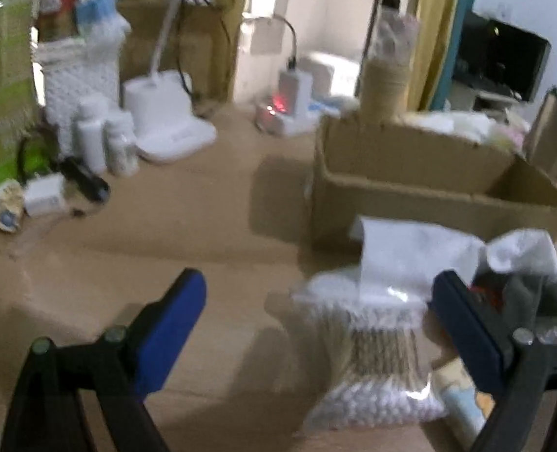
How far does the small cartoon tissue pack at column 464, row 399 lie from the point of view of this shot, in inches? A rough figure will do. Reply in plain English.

The camera is separated from the small cartoon tissue pack at column 464, row 399 by 5 in.

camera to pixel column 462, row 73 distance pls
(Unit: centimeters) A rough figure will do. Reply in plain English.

Relative to the camera, pixel column 462, row 73 sits at a depth of 121 cm.

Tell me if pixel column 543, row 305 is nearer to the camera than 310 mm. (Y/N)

Y

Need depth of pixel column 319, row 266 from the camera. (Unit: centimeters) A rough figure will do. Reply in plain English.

From the lens, pixel column 319, row 266 is about 22 cm away.

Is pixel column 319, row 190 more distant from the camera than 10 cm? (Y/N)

Y

